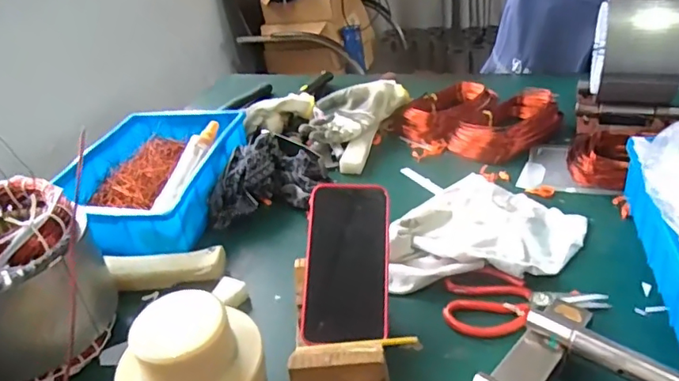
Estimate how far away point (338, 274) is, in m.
0.529
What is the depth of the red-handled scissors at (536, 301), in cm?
55.3
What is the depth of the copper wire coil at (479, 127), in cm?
88.6
